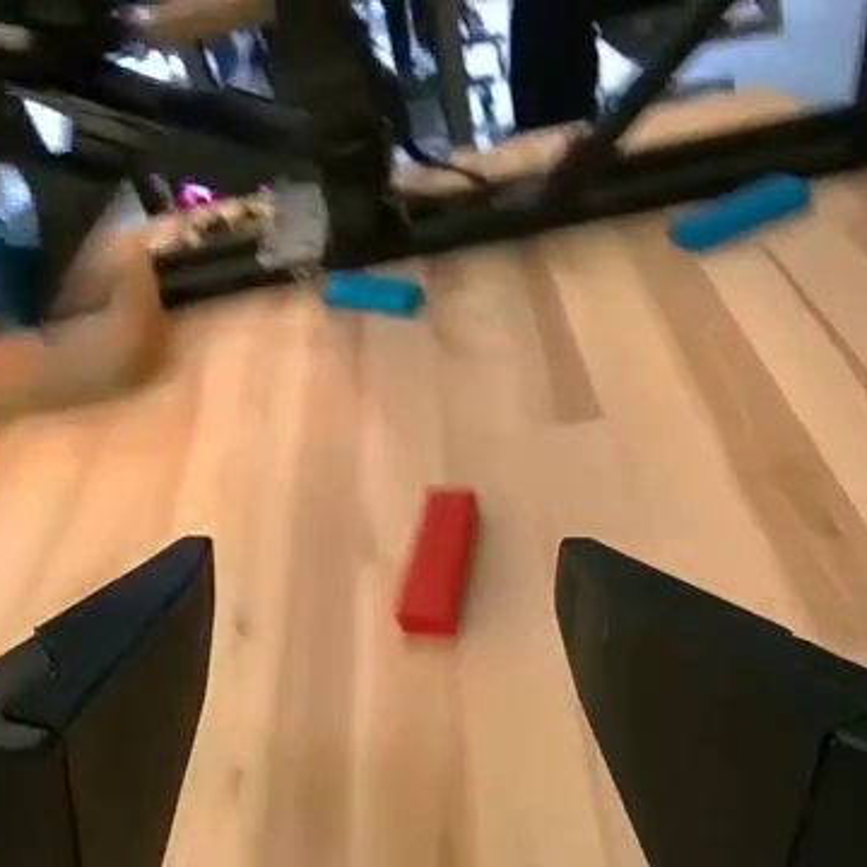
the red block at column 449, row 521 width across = 3 cm
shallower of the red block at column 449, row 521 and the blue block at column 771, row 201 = The red block
